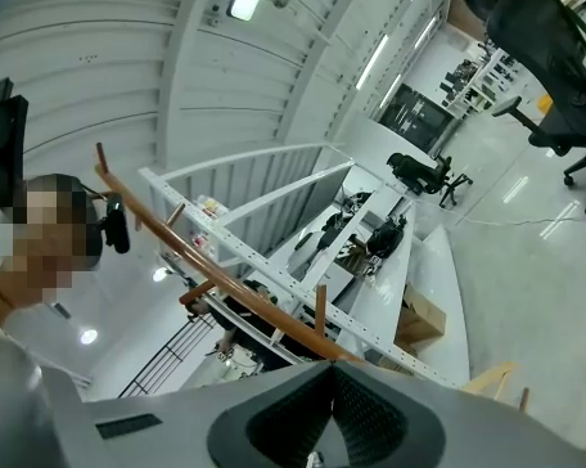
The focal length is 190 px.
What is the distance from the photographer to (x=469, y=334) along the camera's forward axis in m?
0.79

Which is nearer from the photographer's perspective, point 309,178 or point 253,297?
point 253,297

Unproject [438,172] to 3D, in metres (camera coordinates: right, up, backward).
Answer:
(1.945, 0.918, -2.188)

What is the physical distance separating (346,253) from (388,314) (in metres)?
4.22

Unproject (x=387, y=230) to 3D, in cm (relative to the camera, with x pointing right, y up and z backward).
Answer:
(79.7, 4.3, -153.2)

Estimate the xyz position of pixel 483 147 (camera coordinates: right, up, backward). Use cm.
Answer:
(290.6, 154.2, -211.0)

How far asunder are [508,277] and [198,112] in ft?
9.71

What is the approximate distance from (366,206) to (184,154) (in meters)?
1.94

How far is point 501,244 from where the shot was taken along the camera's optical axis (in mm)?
934

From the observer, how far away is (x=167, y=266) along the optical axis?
120.5 cm

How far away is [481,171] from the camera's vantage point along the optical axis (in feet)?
6.07

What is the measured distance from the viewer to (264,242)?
140.4 cm

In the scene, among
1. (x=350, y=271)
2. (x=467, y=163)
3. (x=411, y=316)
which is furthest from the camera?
(x=350, y=271)

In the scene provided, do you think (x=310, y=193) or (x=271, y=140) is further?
(x=271, y=140)

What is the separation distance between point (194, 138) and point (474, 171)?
3624 millimetres

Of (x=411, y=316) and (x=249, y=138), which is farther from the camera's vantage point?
(x=249, y=138)

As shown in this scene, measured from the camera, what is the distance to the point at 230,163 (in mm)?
1239

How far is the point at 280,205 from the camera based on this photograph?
1277 millimetres

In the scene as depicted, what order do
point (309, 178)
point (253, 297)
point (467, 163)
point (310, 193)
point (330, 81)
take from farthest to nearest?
point (330, 81)
point (467, 163)
point (310, 193)
point (309, 178)
point (253, 297)

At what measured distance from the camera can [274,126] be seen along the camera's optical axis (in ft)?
9.70

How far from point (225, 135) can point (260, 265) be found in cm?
222.6

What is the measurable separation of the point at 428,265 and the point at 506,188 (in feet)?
3.69

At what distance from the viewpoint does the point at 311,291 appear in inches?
26.45
